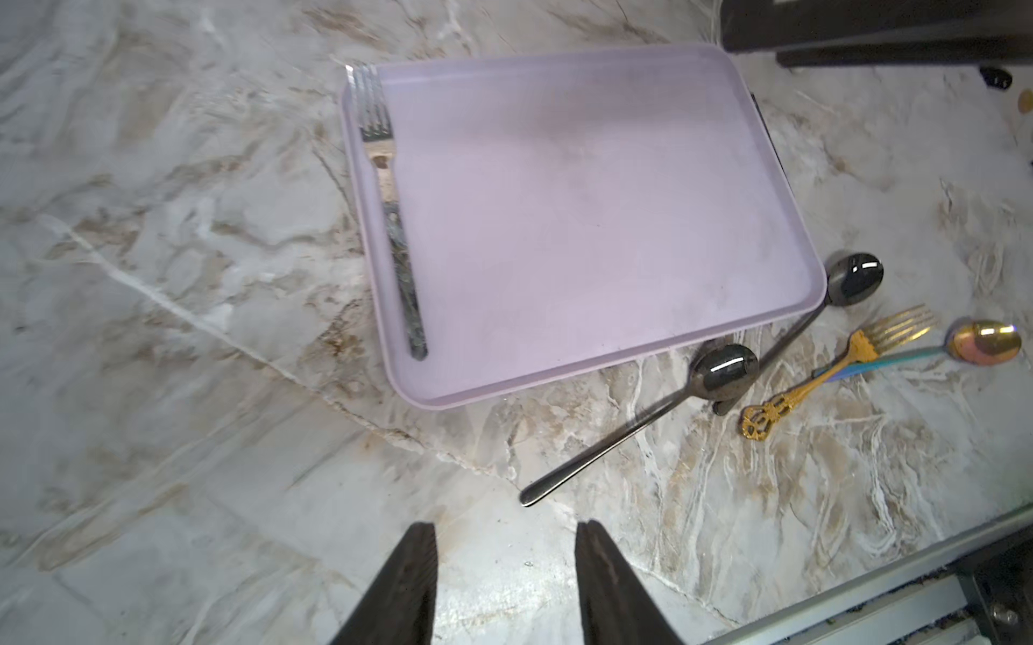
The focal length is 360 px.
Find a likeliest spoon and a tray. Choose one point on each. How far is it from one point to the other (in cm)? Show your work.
Likeliest spoon: at (632, 430), depth ≈ 26.5 cm
Tray: at (587, 223), depth ≈ 29.4 cm
Offset across the image ≈ 15.2 cm
Depth offset = 29.4 - 26.5 = 2.9 cm
Total distance = √(offset across the image² + depth offset²) = √(15.2² + 2.9²) = 15.5 cm
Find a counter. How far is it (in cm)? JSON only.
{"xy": [195, 278], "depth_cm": 24.1}
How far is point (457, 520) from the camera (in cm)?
23.7
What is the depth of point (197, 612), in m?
0.204
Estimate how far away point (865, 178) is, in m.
0.365
